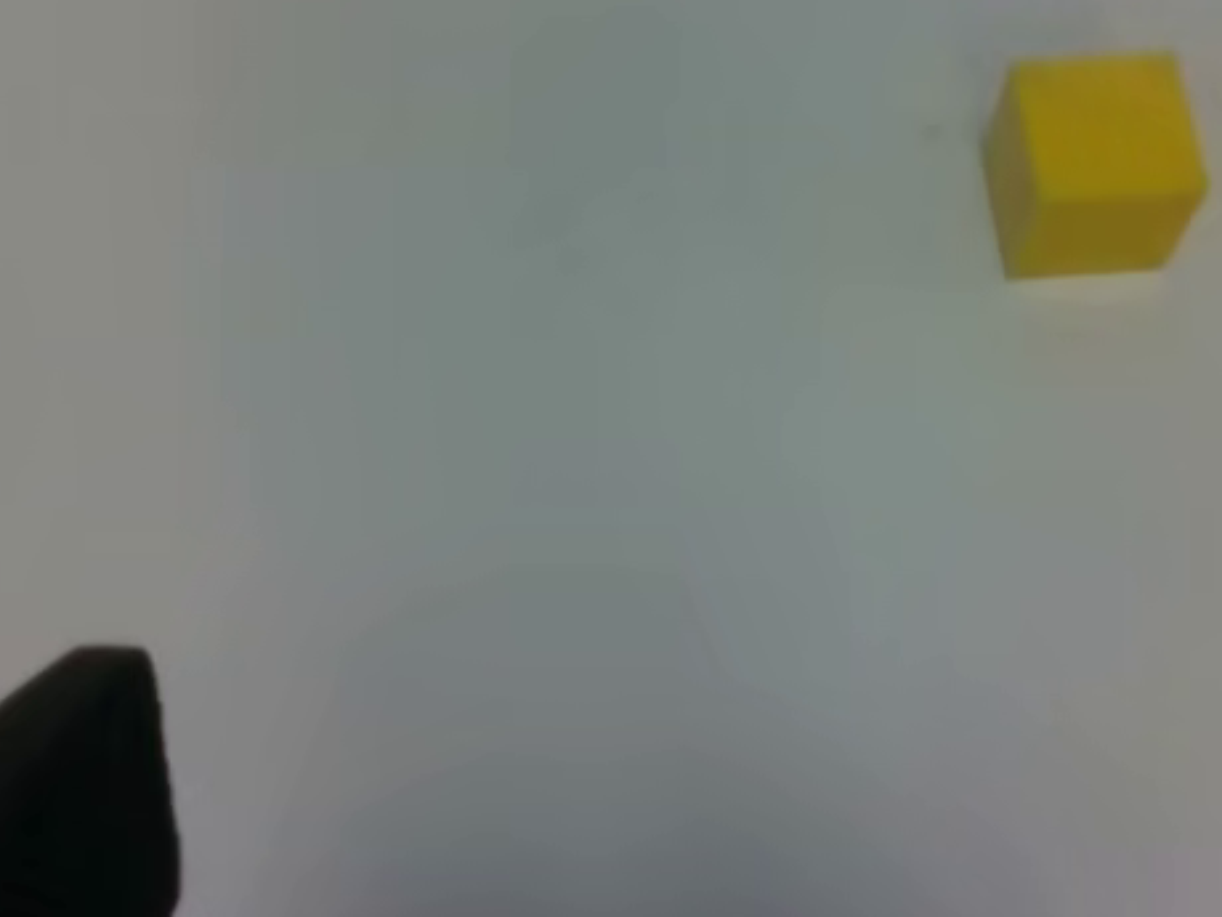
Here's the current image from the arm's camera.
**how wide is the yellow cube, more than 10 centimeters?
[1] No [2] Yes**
[1]

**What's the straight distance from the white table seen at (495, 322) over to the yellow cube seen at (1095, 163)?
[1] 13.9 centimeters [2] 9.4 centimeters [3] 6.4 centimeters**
[1]

